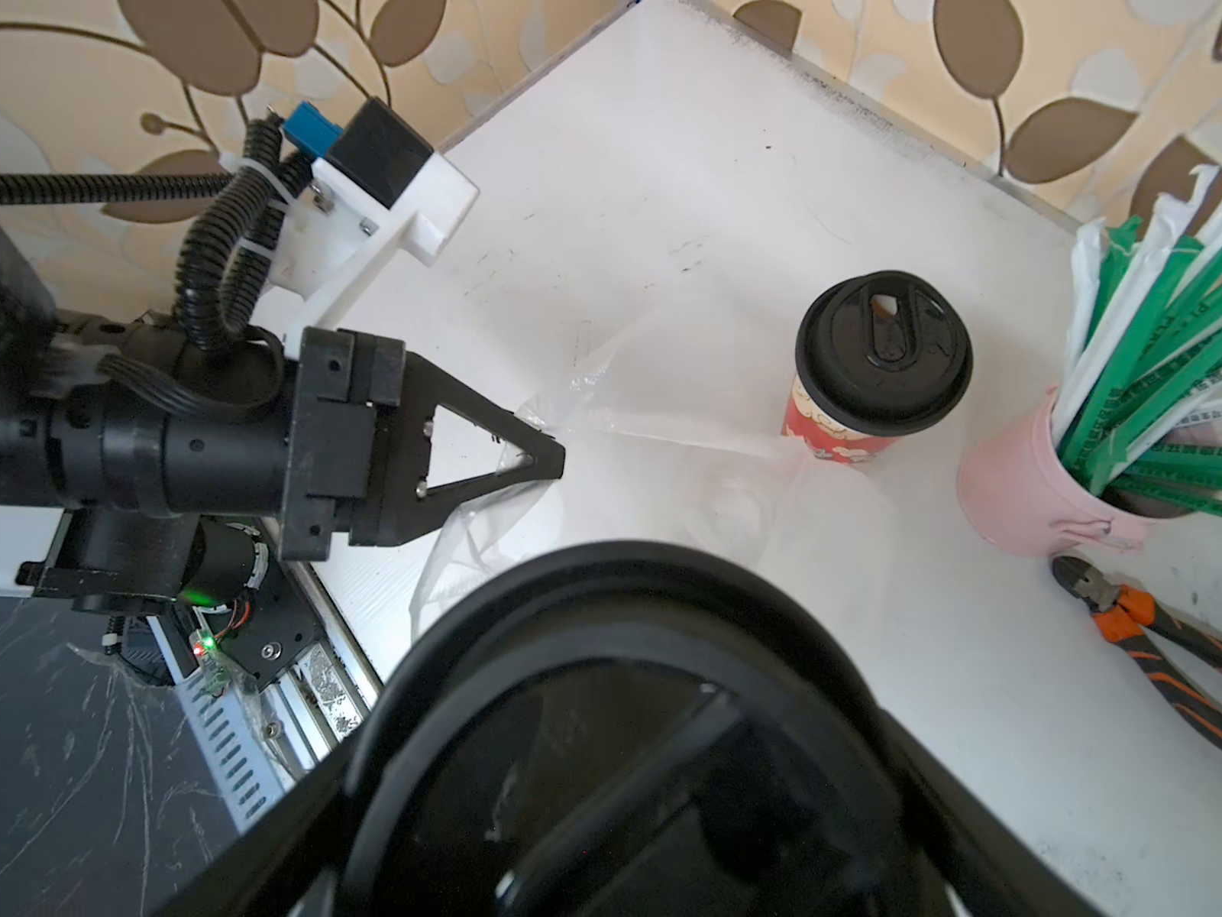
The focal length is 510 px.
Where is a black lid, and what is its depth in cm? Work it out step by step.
Position in the image: (884, 367)
Endpoints: (862, 277), (904, 434)
Span in pixels = sqrt((904 - 862)^2 + (434 - 277)^2) = 163 px
Real span ≈ 8.2 cm
Depth = focal length * real span / span in pixels = 510 * 8.2 / 163 = 25.7 cm
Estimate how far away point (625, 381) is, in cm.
47.6
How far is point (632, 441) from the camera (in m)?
0.46
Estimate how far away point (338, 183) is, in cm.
18.0
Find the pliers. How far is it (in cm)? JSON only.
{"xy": [1123, 609], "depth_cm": 35.8}
